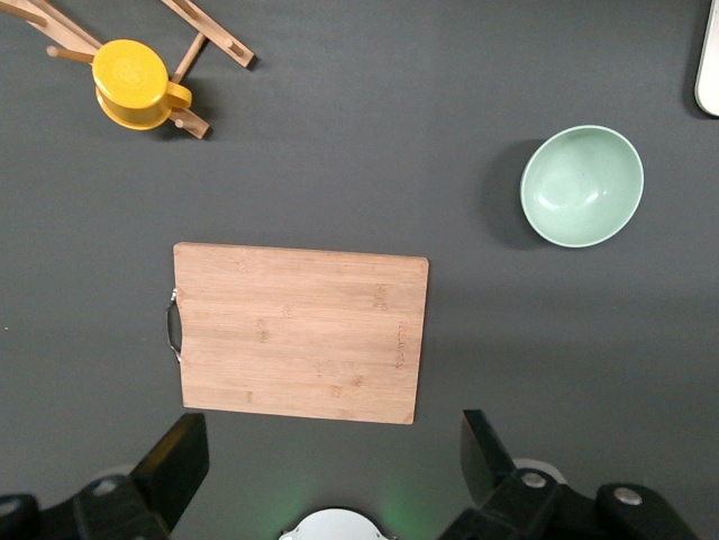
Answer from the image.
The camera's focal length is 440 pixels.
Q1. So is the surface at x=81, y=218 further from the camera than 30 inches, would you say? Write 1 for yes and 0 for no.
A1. 0

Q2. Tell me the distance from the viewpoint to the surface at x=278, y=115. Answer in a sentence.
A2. Looking through the camera, the surface at x=278, y=115 is about 0.528 meters away.

